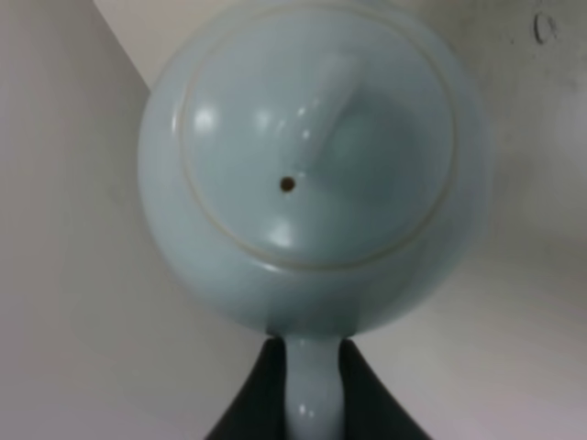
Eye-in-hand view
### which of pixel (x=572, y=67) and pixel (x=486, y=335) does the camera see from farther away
Pixel (x=486, y=335)

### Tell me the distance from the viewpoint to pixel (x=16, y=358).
Approximately 30.0 centimeters

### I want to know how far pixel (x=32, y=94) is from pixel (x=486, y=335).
Approximately 27.0 centimeters

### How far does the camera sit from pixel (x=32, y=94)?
Approximately 31.6 centimeters

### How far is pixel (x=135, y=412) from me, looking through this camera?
Approximately 31.6 centimeters

